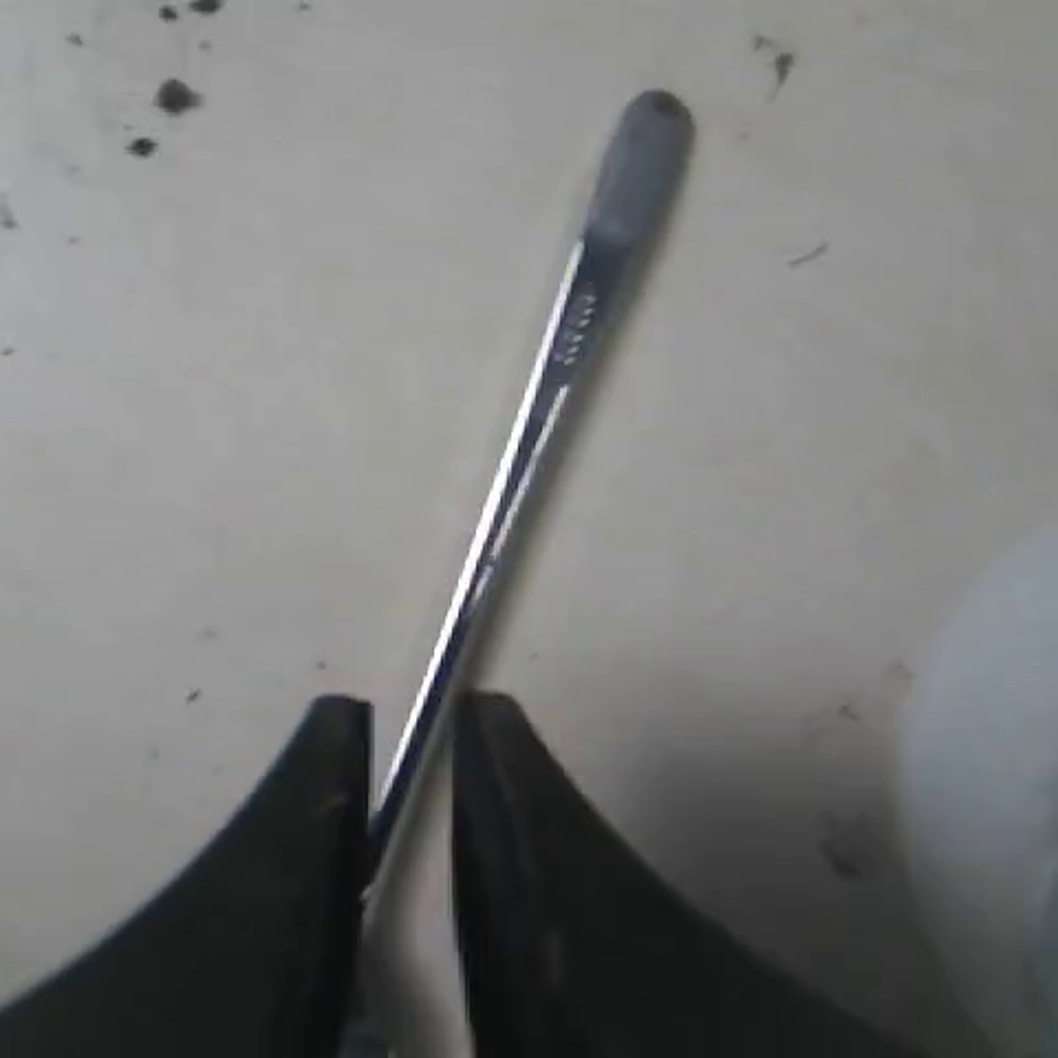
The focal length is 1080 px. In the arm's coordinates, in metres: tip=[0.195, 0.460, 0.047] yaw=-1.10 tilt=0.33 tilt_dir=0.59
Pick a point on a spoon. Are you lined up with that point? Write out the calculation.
Spoon: at (525, 441)
Spot straight below the gripper: (425, 672)
Error right in the image ≈ 0.016 m
Error up in the image ≈ 0.038 m
Image right, in the arm's axes = (cos(yaw), sin(yaw)) = (cos(-1.10), sin(-1.10)) = (0.454, -0.891)
Image up, in the arm's axes = (-sin(yaw), cos(yaw)) = (0.891, 0.454)
Move = error right * image right + error up * image up = 0.016 * (0.454, -0.891) + 0.038 * (0.891, 0.454) = (0.041, 0.003) m
Target = tip + move = (0.195, 0.460) + (0.041, 0.003) = (0.236, 0.463) m
Length of the move = sqrt(0.041^2 + 0.003^2) = 0.041 m
Lined up (within 0.02 m)? 0.041 >= 0.02, so no
